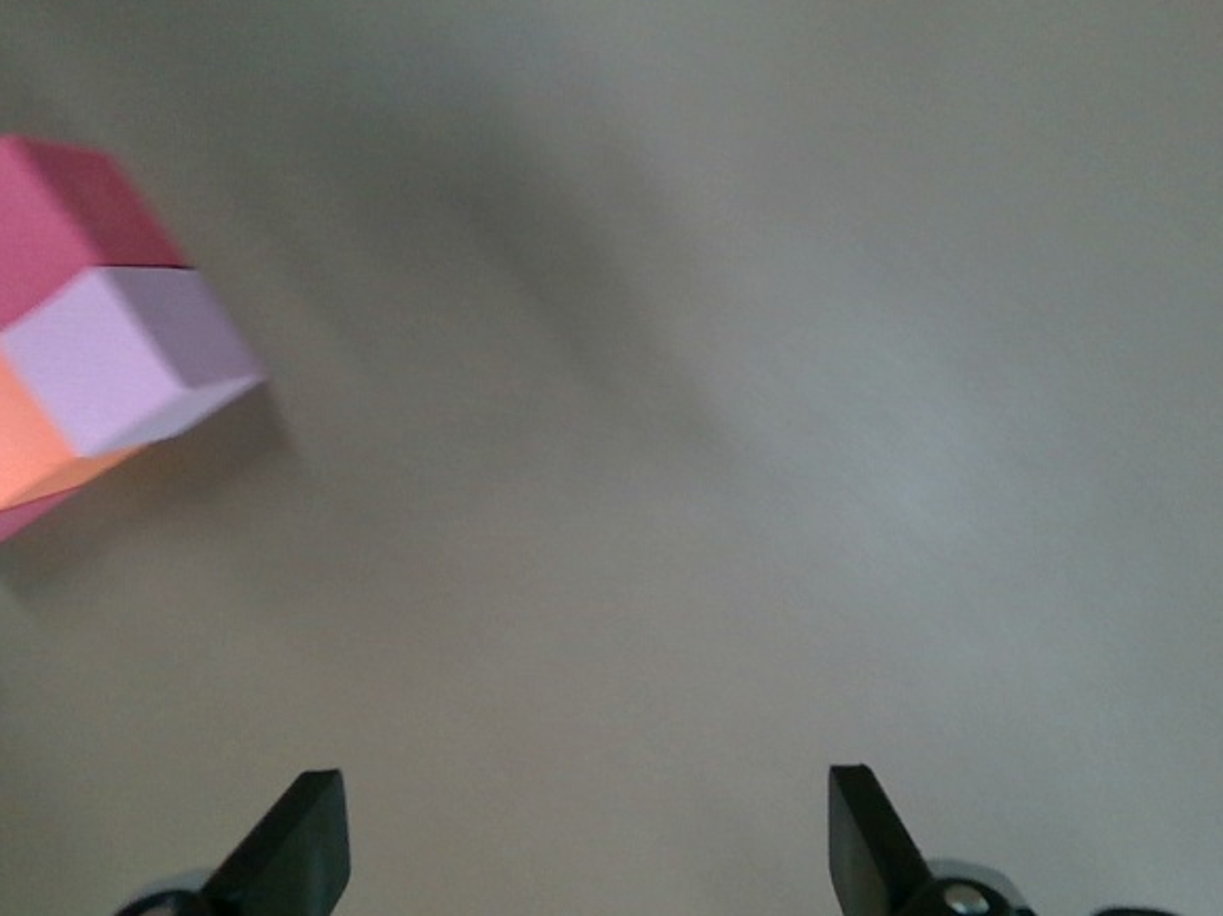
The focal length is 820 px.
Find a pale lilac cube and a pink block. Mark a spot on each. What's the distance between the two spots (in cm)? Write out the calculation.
Pale lilac cube: at (134, 354), depth ≈ 33.6 cm
Pink block: at (49, 210), depth ≈ 32.8 cm
Offset across the image ≈ 6.4 cm
Depth offset = 33.6 − 32.8 = 0.8 cm
Total distance = √(offset across the image² + depth offset²) = √(6.4² + 0.8²) = 6.4 cm
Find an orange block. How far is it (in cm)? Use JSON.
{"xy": [20, 460], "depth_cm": 35.3}
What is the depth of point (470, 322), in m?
0.387
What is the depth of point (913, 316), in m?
0.373
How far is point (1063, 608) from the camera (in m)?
0.399
